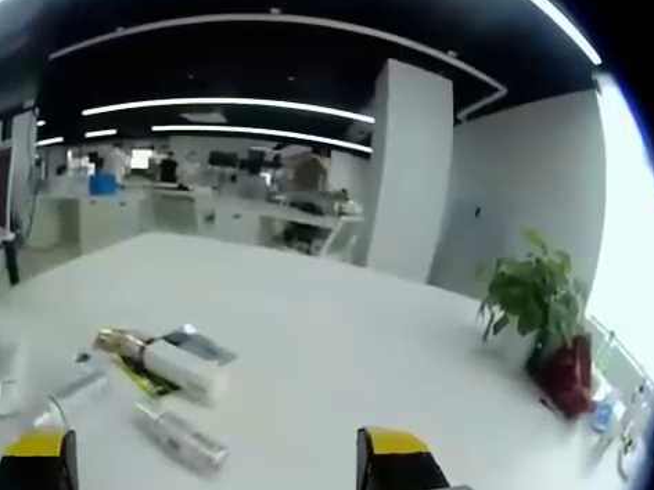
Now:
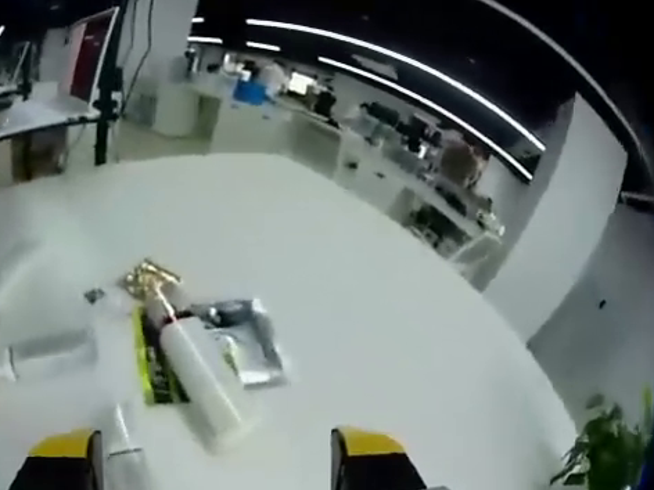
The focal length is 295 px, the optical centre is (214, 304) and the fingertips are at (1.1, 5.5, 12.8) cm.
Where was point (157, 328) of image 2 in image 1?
[138, 359]
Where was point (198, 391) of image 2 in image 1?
[184, 374]
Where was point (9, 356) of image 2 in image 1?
[52, 401]
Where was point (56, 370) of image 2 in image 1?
[87, 401]
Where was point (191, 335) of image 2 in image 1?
[162, 351]
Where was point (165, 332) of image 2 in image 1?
[145, 356]
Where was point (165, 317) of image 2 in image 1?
[140, 348]
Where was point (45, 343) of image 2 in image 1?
[71, 387]
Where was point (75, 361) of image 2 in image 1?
[98, 391]
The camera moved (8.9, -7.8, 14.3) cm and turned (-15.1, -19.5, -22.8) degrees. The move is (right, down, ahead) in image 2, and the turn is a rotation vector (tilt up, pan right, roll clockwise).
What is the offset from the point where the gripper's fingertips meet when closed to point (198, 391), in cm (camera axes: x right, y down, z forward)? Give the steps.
Match in image 1: (184, 374)
Lens distortion: small
With the camera's turn undone = (184, 374) rotated by (15.1, 19.5, 22.8) degrees = (274, 300)
Parallax in y = 300 − 391 = -91 px
Pixels from centre = 300 − 304 = -4 px
Depth = (focal length × move down − pixels from centre × move ahead) / parallax = (295 × (-7.8) − (-4) × 14.3) / (-91) = (-2301 − (-57.2)) / (-91) = -2243.8 / (-91) = 24.7 cm
Right of the camera ≈ -1.4 cm
Down from the camera ≈ 7.5 cm
Offset = (right, down, depth) − fingertips = (-1.4, 7.5, 24.7) − (1.1, 5.5, 12.8) = (-2.5, 2.0, 11.9) cm
Between the fingers? no
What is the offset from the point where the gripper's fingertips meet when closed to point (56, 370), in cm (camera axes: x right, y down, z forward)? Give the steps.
Match in image 1: (87, 401)
Lens distortion: large, but it mostly cancels out here
With the camera's turn undone = (87, 401) rotated by (15.1, 19.5, 22.8) degrees = (185, 285)
Parallax in x = 185 − 56 = 129 px
Pixels from centre = 185 − 214 = -29 px
Depth = (focal length × move right − pixels from centre × move ahead) / parallax = (295 × 8.9 − (-29) × 14.3) / 129 = (2625.5 − (-414.7)) / 129 = 3040.2 / 129 = 23.6 cm
Right of the camera ≈ -14.4 cm
Down from the camera ≈ 6.0 cm
Offset = (right, down, depth) − fingertips = (-14.4, 6.0, 23.6) − (1.1, 5.5, 12.8) = (-15.5, 0.5, 10.8) cm
Between the fingers? no
